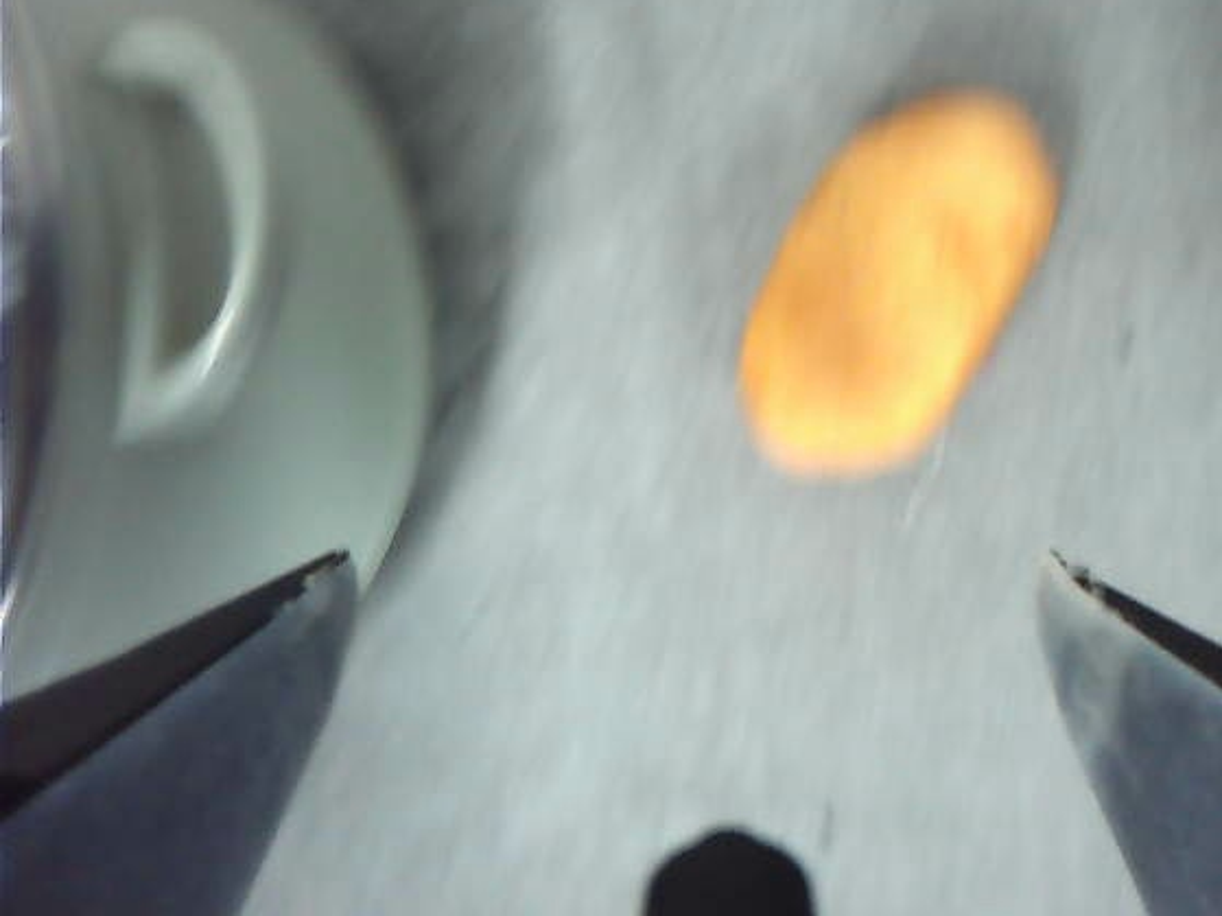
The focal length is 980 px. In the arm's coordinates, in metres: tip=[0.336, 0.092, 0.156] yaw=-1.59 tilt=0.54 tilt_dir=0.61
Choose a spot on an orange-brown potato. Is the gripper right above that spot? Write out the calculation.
Orange-brown potato: at (910, 250)
Where the gripper would land: (888, 515)
Offset right in the picture ≈ 0.014 m
Offset up in the picture ≈ 0.061 m
Picture right, in the arm's axes = (cos(yaw), sin(yaw)) = (cos(-1.59), sin(-1.59)) = (-0.019, -1.000)
Picture up, in the arm's axes = (-sin(yaw), cos(yaw)) = (1.000, -0.019)
Move = offset right · picture right + offset up · picture up = 0.014 · (-0.019, -1.000) + 0.061 · (1.000, -0.019) = (0.061, -0.015) m
Target = tip + move = (0.336, 0.092) + (0.061, -0.015) = (0.397, 0.077) m
Distance to move = √(0.061² + (-0.015)²) = 0.063 m
Lined up (within 0.02 m)? 0.063 ≥ 0.02, so no
